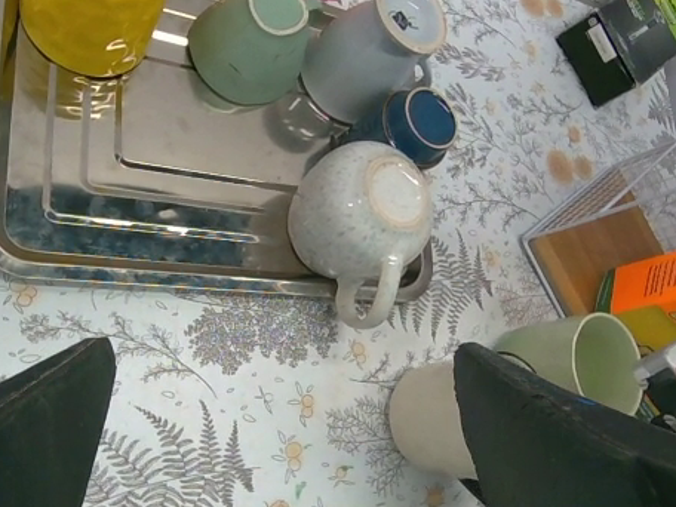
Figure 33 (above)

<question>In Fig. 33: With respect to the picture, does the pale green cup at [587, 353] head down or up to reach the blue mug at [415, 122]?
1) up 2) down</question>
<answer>1</answer>
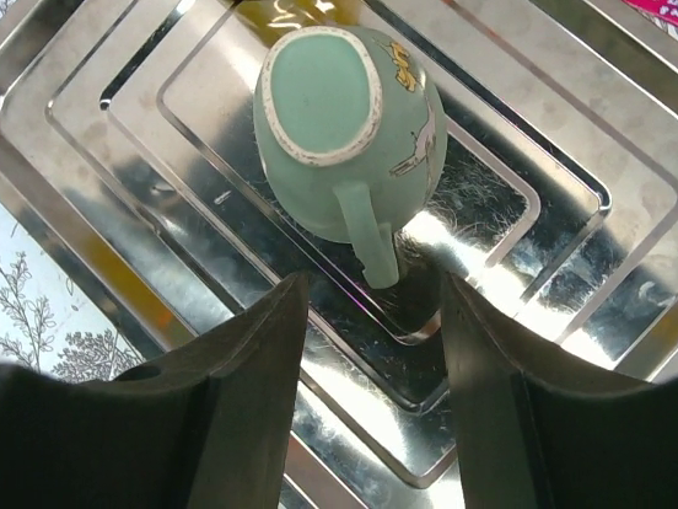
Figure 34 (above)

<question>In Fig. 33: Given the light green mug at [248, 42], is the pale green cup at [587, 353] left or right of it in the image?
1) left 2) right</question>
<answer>2</answer>
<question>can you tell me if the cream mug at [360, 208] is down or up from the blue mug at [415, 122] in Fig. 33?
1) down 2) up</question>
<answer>1</answer>
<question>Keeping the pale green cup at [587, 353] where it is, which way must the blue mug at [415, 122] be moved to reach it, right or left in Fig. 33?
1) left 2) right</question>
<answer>2</answer>
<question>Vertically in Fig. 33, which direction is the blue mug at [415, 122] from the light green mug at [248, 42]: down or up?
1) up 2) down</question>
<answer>2</answer>
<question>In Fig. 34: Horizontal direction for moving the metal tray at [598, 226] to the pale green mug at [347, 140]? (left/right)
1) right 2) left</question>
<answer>2</answer>
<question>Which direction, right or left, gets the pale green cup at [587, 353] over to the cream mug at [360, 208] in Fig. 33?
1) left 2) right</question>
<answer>1</answer>
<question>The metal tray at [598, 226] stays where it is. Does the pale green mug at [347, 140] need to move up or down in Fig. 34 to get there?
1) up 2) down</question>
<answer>2</answer>
